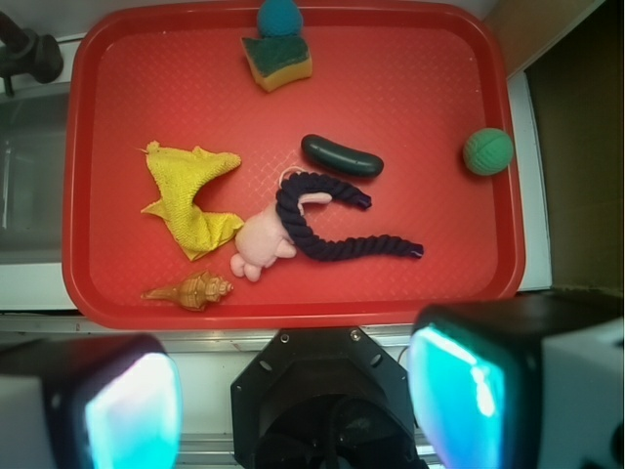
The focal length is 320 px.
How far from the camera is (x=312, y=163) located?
29.7cm

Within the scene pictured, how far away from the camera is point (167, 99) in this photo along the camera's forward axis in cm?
30.0

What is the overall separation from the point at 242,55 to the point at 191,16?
0.063 meters

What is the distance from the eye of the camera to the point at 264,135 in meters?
0.299

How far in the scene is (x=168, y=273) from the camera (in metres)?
0.289

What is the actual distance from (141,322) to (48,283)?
10.5cm

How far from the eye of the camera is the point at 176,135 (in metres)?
0.298

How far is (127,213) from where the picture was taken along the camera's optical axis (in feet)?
0.959

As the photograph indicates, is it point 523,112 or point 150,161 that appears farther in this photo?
point 523,112

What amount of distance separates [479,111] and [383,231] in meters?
0.154

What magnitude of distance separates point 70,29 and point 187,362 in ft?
1.167

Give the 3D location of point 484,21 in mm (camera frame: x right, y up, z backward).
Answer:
(193, 223, -307)

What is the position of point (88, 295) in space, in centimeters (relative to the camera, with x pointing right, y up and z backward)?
(-18.7, -5.0, -27.9)

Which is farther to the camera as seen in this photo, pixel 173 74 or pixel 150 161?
pixel 173 74

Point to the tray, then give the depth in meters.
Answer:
(293, 311), 0.279 meters

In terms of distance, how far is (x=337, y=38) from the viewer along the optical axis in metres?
0.307

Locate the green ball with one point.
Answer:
[487,150]

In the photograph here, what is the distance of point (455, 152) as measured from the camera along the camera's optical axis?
30.1cm
